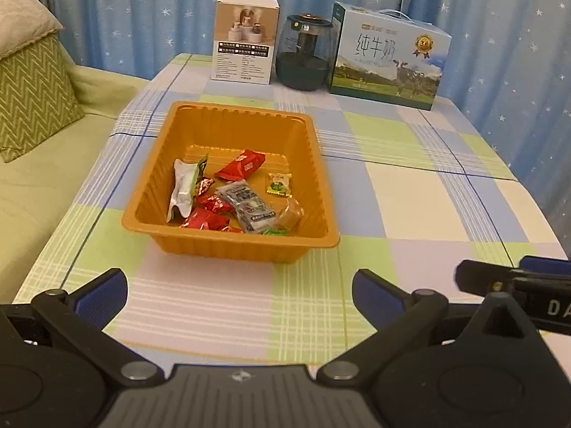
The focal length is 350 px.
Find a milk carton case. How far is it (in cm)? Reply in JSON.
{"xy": [388, 59], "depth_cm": 69.8}
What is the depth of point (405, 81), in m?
0.73
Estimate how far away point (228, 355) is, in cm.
29.3
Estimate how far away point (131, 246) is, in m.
0.38
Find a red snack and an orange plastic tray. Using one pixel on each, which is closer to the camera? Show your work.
Red snack: pixel (248, 161), depth ≈ 47.8 cm
Orange plastic tray: pixel (194, 132), depth ≈ 53.3 cm
Depths: 47.8 < 53.3
Closer: red snack
